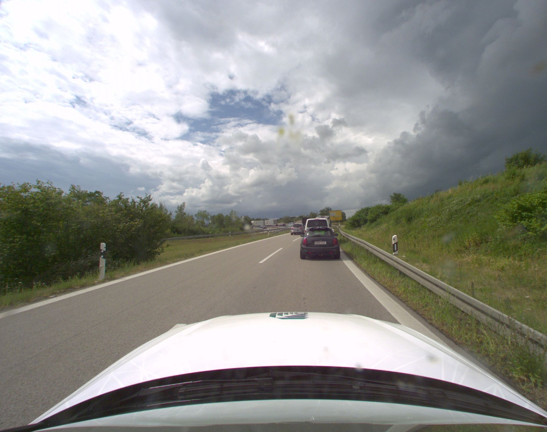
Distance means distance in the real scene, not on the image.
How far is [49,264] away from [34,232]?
4.98ft

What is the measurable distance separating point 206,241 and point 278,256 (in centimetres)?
3174

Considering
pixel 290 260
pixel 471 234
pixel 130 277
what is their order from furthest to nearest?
pixel 471 234
pixel 290 260
pixel 130 277

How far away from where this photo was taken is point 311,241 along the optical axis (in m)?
9.98

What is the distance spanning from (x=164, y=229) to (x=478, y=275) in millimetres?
17017

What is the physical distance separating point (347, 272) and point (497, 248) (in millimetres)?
7069

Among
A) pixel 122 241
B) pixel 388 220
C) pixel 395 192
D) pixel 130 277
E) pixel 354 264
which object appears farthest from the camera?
pixel 395 192

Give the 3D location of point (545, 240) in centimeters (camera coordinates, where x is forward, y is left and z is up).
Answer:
(807, -999, -88)

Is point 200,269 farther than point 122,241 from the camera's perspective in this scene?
No

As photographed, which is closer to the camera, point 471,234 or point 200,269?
point 200,269

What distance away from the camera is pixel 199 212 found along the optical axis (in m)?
73.2

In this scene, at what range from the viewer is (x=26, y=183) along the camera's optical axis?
36.2 feet

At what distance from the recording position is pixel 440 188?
32.4 meters

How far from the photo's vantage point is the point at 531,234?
8501 mm

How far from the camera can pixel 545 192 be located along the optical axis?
8.41 meters

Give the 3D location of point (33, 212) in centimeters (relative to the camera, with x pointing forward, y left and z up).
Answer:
(1058, 1015, 15)

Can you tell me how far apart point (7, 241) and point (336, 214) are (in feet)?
244

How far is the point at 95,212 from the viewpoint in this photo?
13105mm

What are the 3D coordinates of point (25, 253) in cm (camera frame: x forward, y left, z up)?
(1082, 1079, -161)

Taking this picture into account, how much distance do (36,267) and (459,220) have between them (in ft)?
75.4

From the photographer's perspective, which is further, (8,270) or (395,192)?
(395,192)

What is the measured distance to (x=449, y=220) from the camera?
1508 cm

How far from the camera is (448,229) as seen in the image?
44.4 feet
